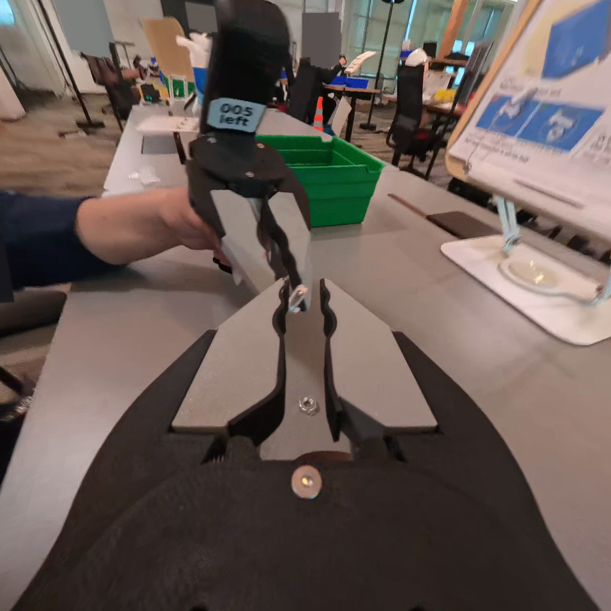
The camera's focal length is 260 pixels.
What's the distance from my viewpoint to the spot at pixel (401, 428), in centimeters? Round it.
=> It's about 6cm away.
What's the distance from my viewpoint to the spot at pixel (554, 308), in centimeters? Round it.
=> Close to 33cm.
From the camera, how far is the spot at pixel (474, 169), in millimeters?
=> 319mm, roughly.
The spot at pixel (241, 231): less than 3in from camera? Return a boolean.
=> false
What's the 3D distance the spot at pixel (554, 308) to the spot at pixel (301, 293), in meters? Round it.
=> About 0.36m.
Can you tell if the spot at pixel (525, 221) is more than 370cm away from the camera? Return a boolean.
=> false
